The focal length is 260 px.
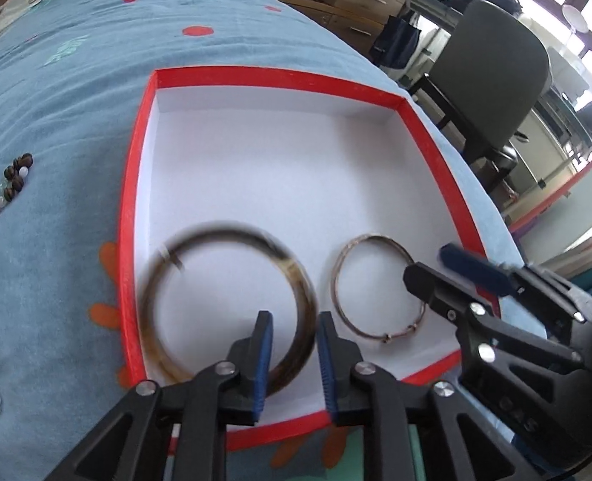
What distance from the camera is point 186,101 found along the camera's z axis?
0.153 metres

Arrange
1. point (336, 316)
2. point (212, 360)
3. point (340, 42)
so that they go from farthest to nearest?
point (340, 42) > point (336, 316) > point (212, 360)

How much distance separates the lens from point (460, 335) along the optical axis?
9.1 centimetres

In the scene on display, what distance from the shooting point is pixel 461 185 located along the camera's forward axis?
0.794 feet

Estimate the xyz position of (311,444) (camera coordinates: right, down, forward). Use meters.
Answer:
(0.008, 0.100, 0.099)

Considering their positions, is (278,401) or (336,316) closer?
(278,401)

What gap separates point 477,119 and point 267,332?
931 mm

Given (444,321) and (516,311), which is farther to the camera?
(516,311)

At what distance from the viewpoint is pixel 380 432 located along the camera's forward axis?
0.159 ft

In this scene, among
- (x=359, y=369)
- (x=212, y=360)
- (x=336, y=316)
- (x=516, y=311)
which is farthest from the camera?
(x=516, y=311)

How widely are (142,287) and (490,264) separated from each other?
0.617 feet

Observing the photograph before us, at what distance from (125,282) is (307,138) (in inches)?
6.11

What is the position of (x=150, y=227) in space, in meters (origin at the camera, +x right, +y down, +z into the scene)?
(-0.077, -0.007, 0.123)

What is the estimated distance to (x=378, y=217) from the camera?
0.568 ft

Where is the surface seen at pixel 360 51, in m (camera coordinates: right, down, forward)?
(0.423, -1.258, 1.364)

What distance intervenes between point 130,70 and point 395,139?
0.846ft

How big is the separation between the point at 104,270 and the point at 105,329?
0.029m

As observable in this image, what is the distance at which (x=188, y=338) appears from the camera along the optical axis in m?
0.105

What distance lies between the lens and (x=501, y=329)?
0.079 meters

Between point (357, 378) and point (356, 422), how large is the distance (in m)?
0.015

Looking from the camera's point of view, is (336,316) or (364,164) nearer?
(336,316)

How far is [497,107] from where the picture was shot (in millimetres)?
560

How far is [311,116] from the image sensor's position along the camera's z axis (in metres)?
0.193
